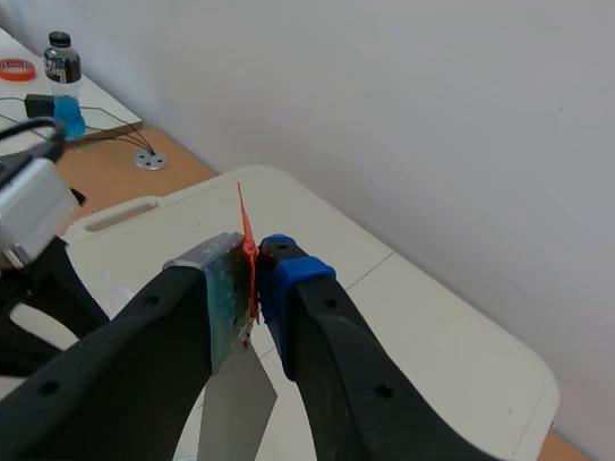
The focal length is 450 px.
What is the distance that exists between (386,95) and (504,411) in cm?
47.6

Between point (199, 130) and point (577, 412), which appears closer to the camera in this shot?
point (577, 412)

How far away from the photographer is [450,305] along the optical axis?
59.7 centimetres

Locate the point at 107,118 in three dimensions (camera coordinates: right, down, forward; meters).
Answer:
(-0.499, -0.279, 1.092)

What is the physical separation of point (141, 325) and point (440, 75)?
2.129 ft

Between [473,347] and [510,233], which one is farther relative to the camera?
[510,233]

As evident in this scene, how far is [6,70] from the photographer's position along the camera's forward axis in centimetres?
112.2

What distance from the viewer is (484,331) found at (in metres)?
0.57

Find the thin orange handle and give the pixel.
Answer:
(248,244)

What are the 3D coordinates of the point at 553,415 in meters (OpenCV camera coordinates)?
(0.280, 0.211, 0.501)

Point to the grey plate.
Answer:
(233, 407)

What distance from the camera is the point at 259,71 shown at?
2.781 feet

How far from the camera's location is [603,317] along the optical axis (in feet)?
2.07

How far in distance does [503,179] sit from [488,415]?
33.0 cm

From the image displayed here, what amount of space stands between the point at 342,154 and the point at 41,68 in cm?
92.8

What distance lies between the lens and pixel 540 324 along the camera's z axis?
693mm

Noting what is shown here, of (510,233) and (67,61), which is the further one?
(67,61)

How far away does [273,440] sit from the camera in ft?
1.33

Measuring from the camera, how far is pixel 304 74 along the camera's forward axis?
30.93 inches
